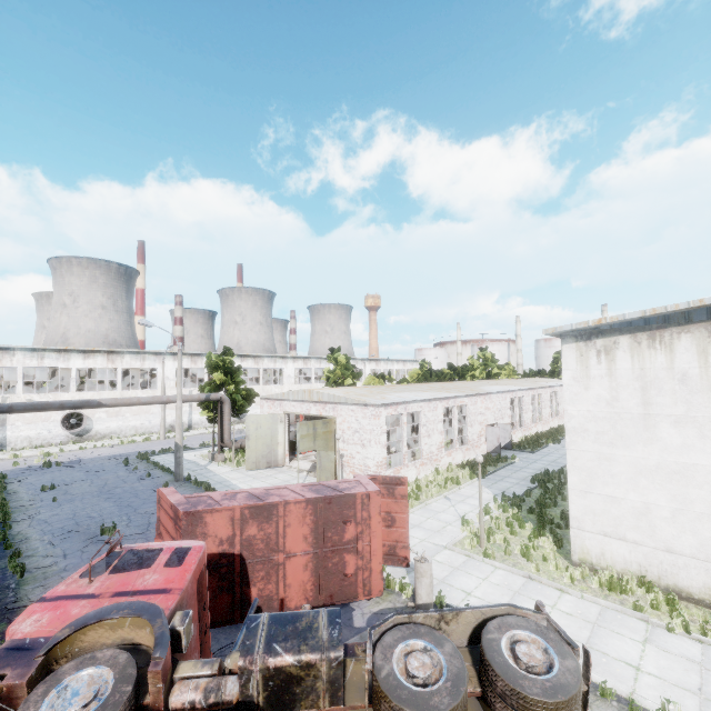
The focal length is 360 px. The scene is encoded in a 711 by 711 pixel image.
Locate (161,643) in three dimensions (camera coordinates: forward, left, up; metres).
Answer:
(4.95, 2.70, -4.02)

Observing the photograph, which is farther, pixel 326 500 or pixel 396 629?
pixel 326 500

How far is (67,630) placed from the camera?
5160 millimetres

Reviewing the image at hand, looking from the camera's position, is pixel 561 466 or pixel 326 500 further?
pixel 561 466

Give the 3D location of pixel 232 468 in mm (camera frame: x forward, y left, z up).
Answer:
(25531, 8816, -8098)

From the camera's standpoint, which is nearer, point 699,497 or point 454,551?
point 699,497

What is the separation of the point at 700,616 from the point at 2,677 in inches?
577

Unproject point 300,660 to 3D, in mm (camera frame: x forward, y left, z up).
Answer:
(4691, 726, -4024)

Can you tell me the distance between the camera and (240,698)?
466cm

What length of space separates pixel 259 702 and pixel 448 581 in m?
8.34

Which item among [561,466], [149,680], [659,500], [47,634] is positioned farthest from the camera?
[561,466]

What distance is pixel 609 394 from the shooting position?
1155 cm

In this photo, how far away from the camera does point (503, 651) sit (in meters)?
5.01

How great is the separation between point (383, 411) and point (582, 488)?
34.3 feet

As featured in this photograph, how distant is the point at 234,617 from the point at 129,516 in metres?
11.1

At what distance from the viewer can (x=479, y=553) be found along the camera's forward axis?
1308 centimetres

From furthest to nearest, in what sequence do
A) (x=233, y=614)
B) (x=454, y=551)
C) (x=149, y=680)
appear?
(x=454, y=551)
(x=233, y=614)
(x=149, y=680)

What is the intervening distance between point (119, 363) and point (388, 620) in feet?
145

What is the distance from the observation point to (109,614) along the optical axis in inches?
214

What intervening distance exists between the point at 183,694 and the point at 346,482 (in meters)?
7.19

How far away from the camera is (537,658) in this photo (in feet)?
16.1

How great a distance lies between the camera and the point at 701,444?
1002cm

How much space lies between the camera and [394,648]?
16.6 ft
